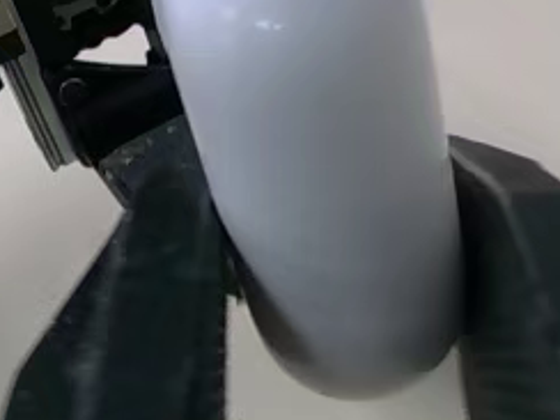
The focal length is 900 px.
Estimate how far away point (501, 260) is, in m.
0.072
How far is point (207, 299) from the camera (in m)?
0.066
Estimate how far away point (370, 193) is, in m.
0.071
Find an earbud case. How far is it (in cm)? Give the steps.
Position in the image: (301, 102)
Opposite edges: (195, 145), (435, 68)
Size in pixels = √((435 − 195)² + (145 − 68)²) = 252 px
True size ≈ 2.1 cm
Distance from the camera = focal length × true size / size in pixels = 900 × 2.1 / 252 = 7.5 cm
